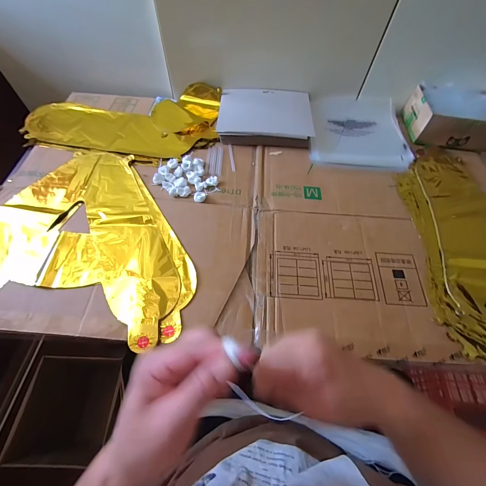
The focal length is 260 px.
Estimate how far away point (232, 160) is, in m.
0.546
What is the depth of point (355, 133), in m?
0.591
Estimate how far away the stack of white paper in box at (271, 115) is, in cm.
59.7
